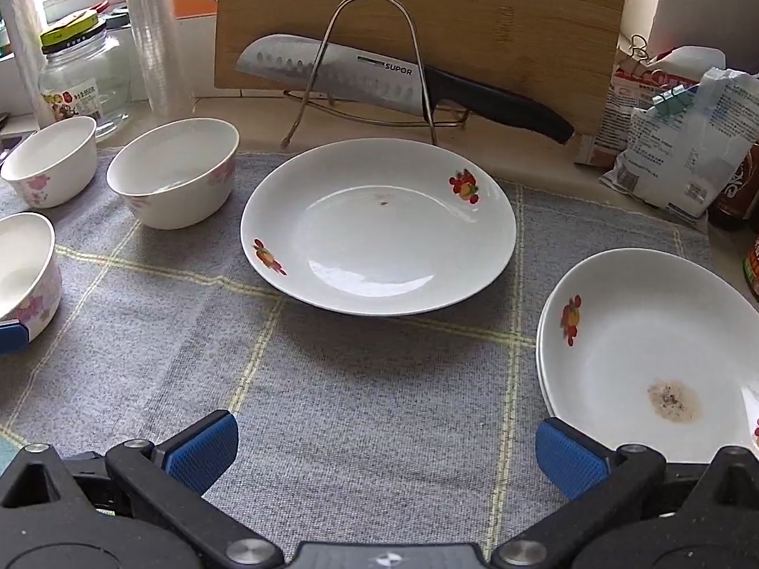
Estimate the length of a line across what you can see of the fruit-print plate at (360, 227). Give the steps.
Physical span ≈ 18.2 cm
Edges: (240, 227), (515, 227)
Span in the image = 515 - 240 = 275 px
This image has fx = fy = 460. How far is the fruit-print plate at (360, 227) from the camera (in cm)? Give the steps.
Depth = focal length · physical span / span in the image = 460 · 18.2 / 275 = 30.4 cm
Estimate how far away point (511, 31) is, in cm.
31.7
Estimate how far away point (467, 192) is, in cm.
33.7
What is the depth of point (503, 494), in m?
0.217
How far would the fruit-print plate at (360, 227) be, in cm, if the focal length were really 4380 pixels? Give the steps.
Depth = focal length · physical span / span in the image = 4380 · 18.2 / 275 = 289.9 cm
